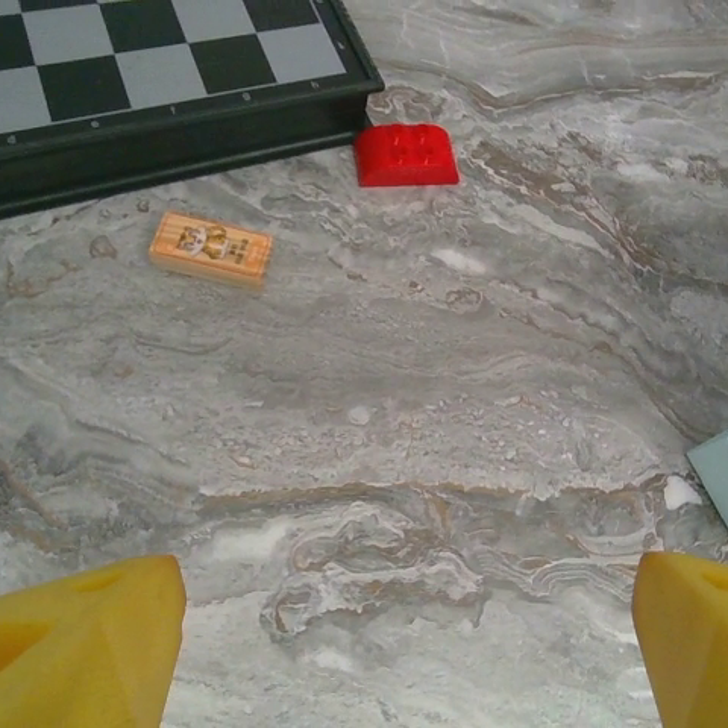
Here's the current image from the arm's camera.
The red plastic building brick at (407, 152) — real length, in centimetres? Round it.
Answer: I make the red plastic building brick at (407, 152) about 6 cm.
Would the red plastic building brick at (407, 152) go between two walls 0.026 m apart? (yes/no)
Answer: no
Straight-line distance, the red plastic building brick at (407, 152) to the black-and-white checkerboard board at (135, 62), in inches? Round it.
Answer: I'd say 6 in.
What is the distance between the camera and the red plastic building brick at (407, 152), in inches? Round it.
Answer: Approximately 14 in.
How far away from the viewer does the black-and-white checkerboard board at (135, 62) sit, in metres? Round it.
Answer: Roughly 0.32 m from the viewpoint.
